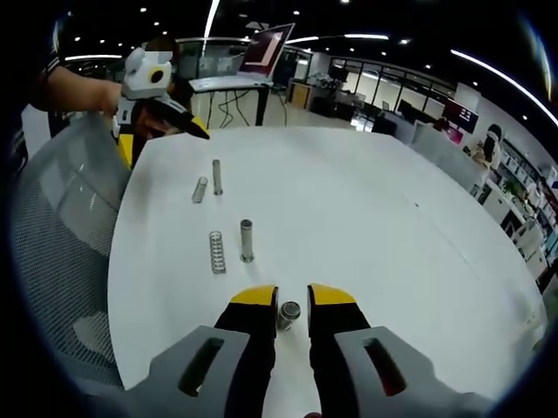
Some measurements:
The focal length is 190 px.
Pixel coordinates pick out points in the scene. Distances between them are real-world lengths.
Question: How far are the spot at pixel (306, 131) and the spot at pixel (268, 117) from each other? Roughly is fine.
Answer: 3.10 m

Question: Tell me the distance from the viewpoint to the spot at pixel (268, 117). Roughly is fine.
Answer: 3.32 m

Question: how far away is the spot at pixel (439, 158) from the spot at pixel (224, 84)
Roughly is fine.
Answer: 1.11 m

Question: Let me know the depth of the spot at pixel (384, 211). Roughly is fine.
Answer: 0.33 m

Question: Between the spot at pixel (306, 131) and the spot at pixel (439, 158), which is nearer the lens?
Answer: the spot at pixel (306, 131)

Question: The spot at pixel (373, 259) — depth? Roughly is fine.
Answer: 0.23 m

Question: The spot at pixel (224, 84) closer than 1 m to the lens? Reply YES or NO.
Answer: YES

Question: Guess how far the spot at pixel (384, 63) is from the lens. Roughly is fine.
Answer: 3.56 m

